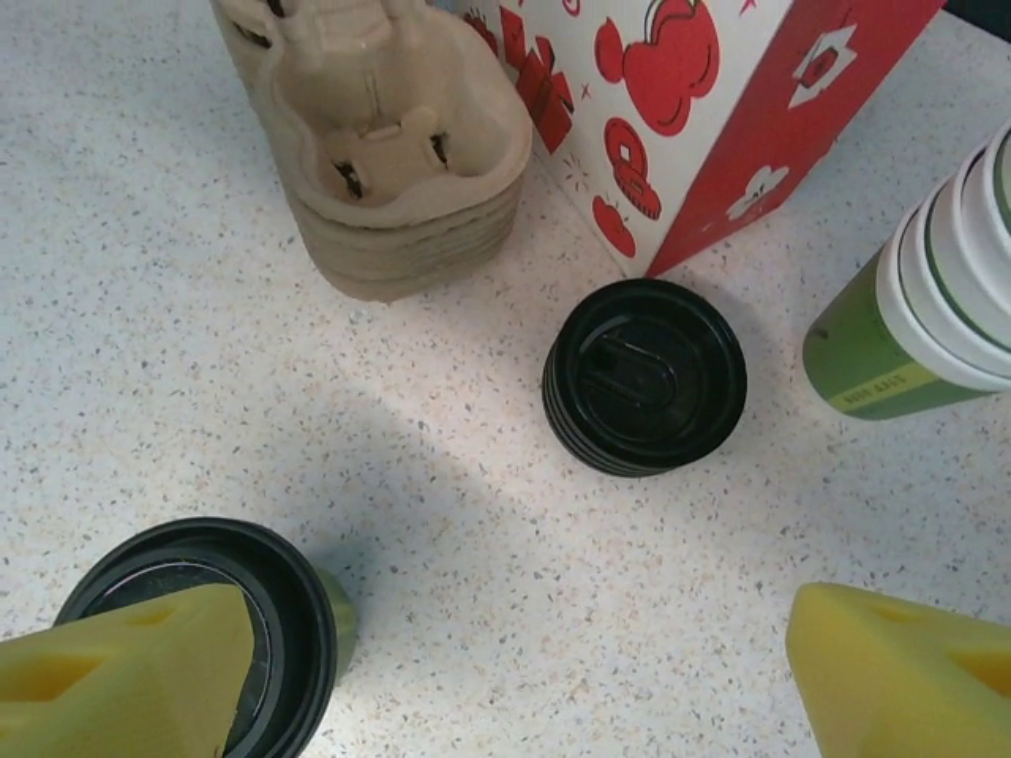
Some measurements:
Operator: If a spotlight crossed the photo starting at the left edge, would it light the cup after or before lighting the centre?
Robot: after
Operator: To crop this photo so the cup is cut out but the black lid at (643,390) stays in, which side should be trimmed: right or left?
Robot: right
